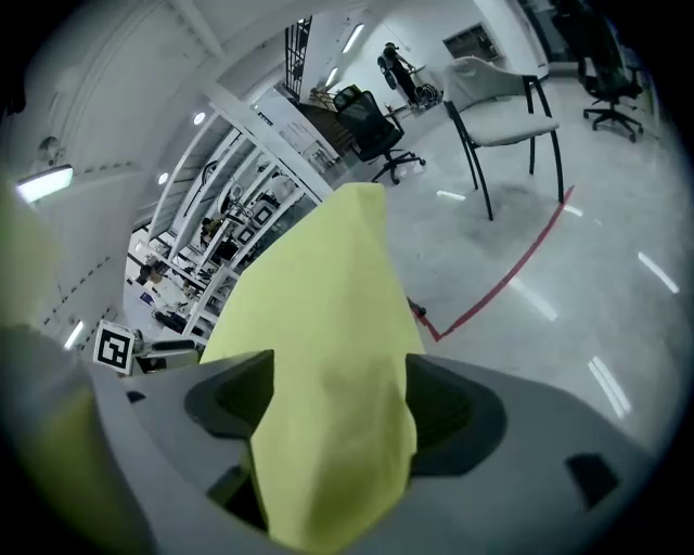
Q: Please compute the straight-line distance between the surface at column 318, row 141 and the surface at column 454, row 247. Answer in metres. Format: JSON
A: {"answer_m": 4.202}
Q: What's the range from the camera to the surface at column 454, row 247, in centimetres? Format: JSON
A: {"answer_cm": 77.5}
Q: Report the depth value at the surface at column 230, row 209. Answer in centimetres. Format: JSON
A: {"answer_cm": 158.4}
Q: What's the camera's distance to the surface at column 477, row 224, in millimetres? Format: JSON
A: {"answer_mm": 733}
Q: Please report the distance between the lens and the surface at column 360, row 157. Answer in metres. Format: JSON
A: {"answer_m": 1.544}
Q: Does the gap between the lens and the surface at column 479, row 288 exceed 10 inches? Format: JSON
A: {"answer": true}
